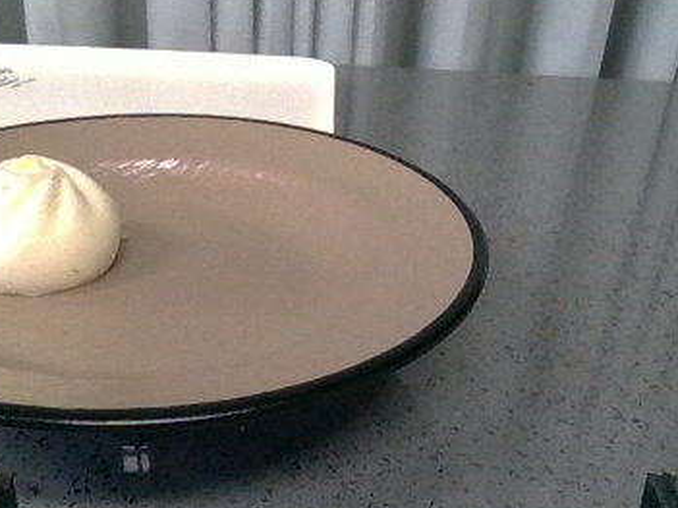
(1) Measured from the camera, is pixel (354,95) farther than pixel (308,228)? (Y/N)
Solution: Y
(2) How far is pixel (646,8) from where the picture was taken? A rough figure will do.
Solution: about 70 cm
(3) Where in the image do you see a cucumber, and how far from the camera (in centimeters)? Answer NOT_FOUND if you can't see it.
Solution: NOT_FOUND
